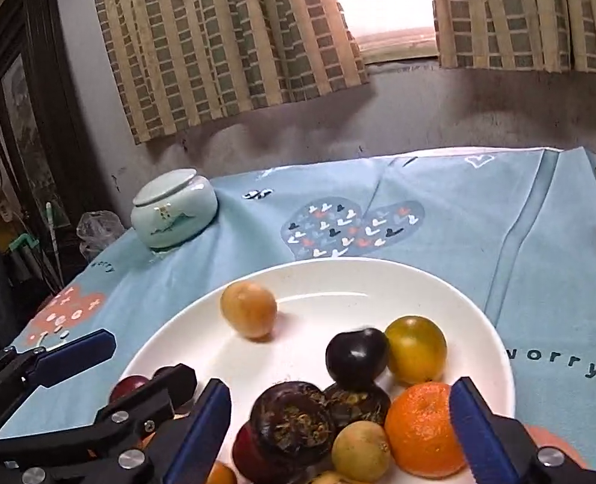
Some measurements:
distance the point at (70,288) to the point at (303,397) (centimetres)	51
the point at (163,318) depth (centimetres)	36
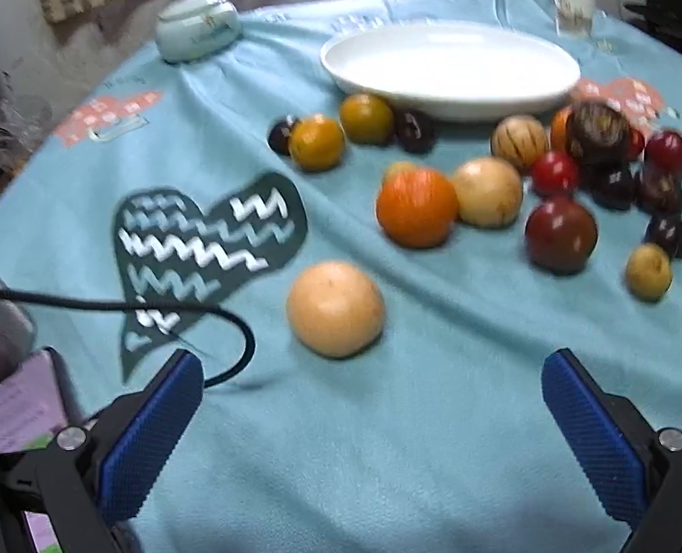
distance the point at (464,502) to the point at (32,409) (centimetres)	20
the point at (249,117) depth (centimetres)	36
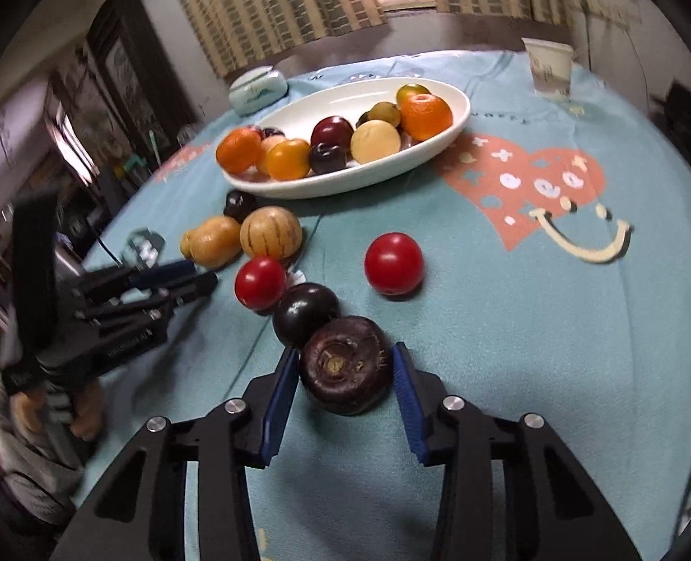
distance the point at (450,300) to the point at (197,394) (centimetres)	16
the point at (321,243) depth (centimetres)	19
